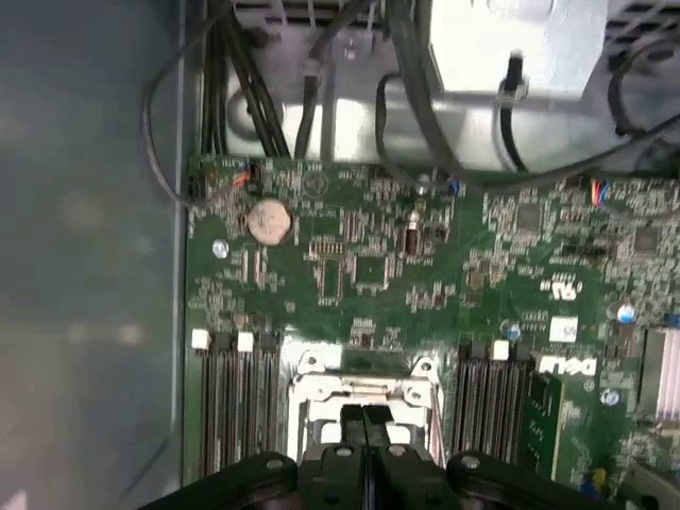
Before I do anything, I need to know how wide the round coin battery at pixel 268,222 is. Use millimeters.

21 mm

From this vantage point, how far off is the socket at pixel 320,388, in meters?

0.203 m

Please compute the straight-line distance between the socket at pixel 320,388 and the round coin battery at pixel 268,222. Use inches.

3.3 in

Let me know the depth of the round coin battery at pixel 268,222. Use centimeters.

19.6 cm

